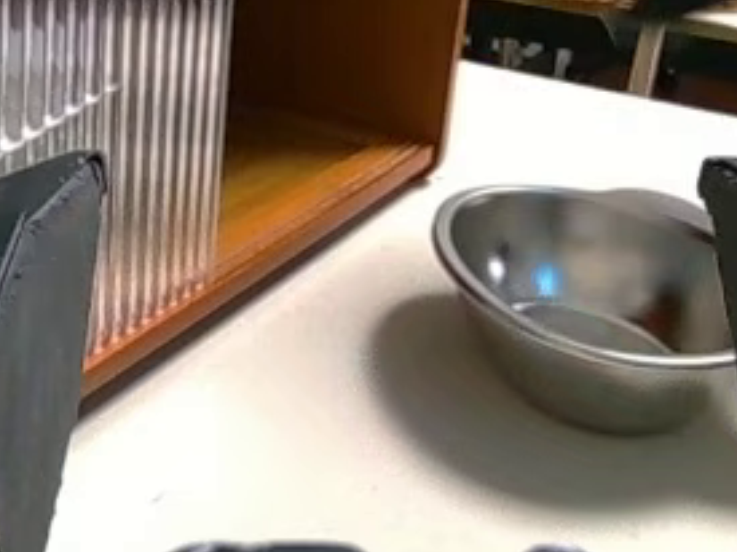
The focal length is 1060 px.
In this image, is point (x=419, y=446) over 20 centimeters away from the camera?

Yep

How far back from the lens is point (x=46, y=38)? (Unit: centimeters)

~26 centimeters

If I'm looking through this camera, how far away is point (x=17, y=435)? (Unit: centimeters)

~8 centimeters

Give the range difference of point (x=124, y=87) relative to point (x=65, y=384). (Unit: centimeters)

~20 centimeters

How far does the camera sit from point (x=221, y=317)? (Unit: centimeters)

~38 centimeters

